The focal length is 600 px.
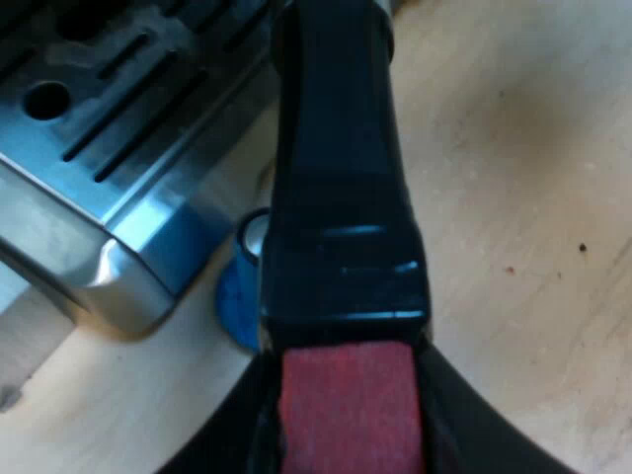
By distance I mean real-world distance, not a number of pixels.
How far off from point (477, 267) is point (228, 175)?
0.405 ft

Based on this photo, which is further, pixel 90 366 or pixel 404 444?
pixel 90 366

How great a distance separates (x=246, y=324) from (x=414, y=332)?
16.6 cm

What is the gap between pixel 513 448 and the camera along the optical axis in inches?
3.02

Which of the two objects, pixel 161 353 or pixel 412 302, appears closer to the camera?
pixel 412 302

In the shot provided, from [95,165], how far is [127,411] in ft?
0.329

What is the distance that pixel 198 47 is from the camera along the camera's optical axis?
0.256 meters

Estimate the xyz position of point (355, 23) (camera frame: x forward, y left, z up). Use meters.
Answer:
(0.118, -0.006, 0.045)

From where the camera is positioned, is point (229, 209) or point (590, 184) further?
point (590, 184)

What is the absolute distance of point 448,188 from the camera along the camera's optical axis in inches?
11.81

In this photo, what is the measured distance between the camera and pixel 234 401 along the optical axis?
92 millimetres

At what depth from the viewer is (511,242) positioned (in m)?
0.289

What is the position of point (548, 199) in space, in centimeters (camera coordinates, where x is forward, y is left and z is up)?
(30.0, -11.2, 2.6)

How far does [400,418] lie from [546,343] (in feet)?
0.673

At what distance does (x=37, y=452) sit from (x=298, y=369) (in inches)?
7.78

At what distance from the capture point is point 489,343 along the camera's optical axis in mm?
268

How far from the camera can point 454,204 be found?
11.66 inches

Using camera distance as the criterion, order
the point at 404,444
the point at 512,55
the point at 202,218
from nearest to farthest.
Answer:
the point at 404,444 < the point at 202,218 < the point at 512,55

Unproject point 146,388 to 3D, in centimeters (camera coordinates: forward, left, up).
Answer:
(25.1, 7.4, -5.7)

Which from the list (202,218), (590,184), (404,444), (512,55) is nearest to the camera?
(404,444)

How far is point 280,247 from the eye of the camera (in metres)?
0.093

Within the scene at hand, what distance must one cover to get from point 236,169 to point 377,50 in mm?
145

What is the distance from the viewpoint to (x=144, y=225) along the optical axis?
22.3cm
